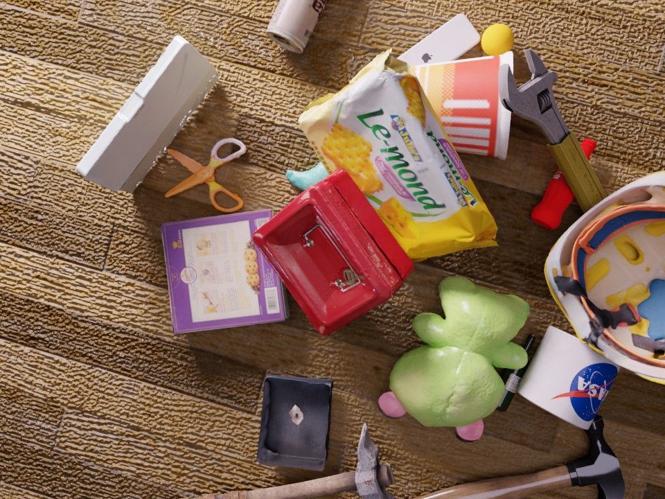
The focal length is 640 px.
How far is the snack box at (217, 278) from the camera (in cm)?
81.8
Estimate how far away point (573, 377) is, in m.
0.724
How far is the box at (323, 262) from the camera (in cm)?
75.3
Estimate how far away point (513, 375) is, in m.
0.786
